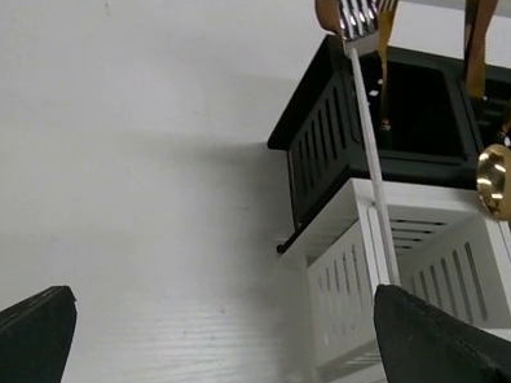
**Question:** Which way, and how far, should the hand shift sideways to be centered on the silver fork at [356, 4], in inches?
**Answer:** 3.0 in right

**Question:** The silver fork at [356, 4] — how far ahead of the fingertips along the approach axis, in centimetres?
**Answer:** Around 22.4 cm

